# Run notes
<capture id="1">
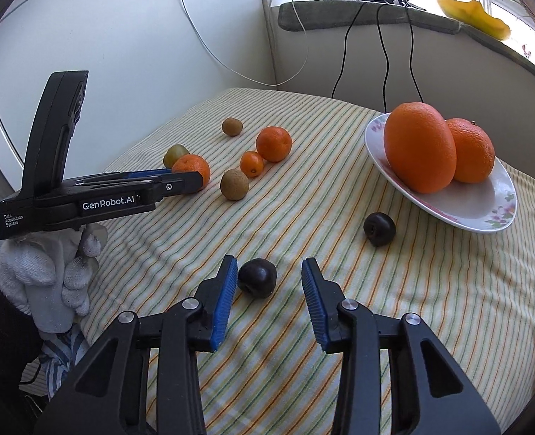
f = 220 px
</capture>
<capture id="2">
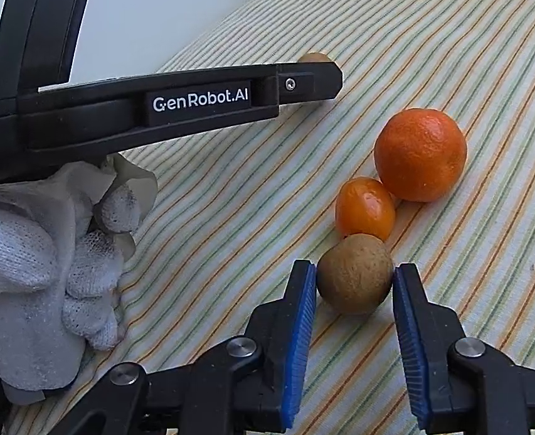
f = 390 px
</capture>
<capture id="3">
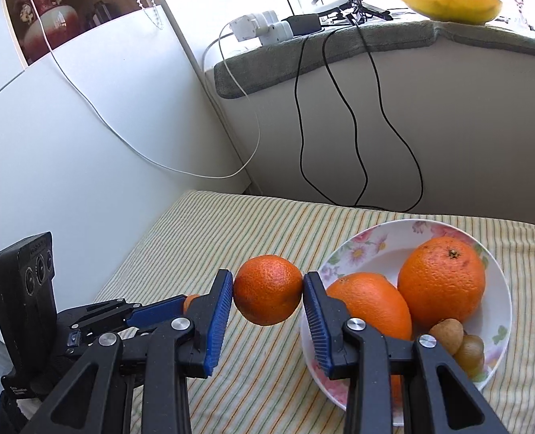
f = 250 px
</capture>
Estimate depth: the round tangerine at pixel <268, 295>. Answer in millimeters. 108 millimeters
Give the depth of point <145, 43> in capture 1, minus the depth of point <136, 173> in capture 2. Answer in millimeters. 95 millimeters
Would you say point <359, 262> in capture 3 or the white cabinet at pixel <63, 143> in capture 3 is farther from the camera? The white cabinet at pixel <63, 143> in capture 3
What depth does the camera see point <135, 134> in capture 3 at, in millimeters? 379 millimeters
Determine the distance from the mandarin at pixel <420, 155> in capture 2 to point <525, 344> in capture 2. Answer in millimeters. 76 millimeters
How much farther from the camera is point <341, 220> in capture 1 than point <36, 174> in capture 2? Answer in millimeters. 59 millimeters
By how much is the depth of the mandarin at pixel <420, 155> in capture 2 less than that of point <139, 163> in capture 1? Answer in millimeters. 142 millimeters
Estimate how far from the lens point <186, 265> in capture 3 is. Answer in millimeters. 321 millimeters
